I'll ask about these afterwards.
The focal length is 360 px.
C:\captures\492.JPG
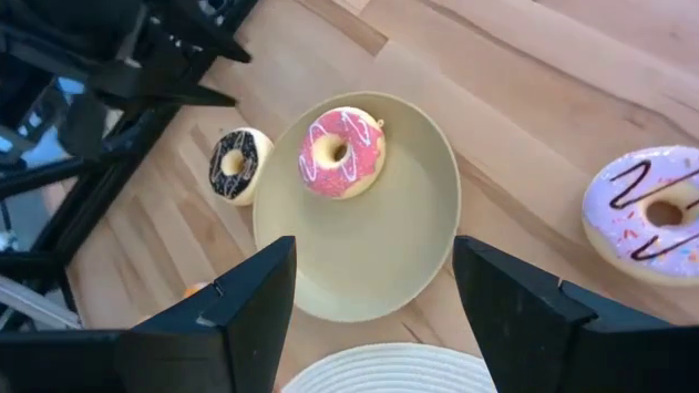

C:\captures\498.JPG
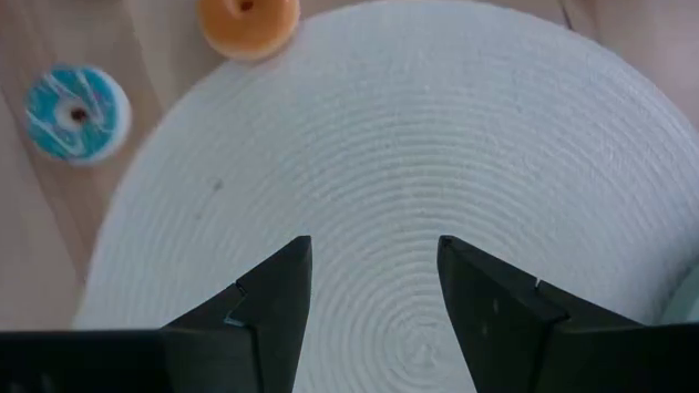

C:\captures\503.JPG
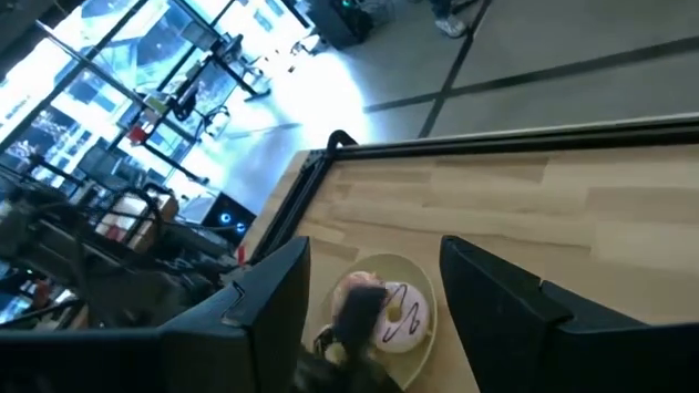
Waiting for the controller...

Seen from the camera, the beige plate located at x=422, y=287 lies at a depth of 442 millimetres.
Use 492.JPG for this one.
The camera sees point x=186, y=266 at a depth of 421 millimetres.
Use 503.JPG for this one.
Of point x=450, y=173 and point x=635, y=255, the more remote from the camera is point x=450, y=173.
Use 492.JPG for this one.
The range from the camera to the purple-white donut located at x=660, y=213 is 218 millimetres.
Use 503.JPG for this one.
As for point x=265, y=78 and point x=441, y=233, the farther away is point x=265, y=78.
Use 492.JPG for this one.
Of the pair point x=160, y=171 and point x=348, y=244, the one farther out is point x=160, y=171.
